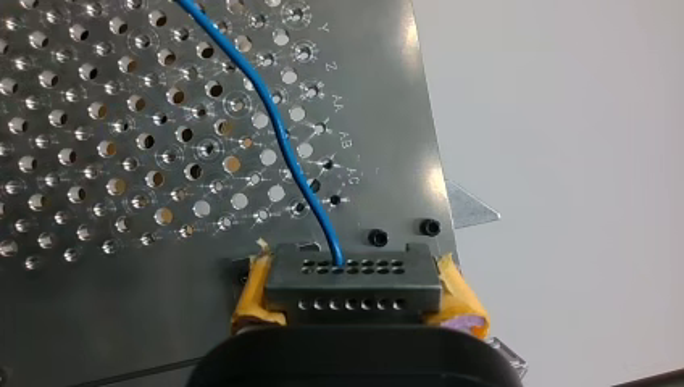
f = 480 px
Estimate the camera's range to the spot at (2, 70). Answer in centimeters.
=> Depth: 24.5 cm.
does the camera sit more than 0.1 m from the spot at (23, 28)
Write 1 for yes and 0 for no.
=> 1
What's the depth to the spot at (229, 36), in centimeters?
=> I'd estimate 25.4 cm.
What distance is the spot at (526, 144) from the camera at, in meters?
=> About 0.289 m from the camera.
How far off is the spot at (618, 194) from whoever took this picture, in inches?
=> Maybe 11.7 in.
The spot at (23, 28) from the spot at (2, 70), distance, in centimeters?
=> 2.4 cm
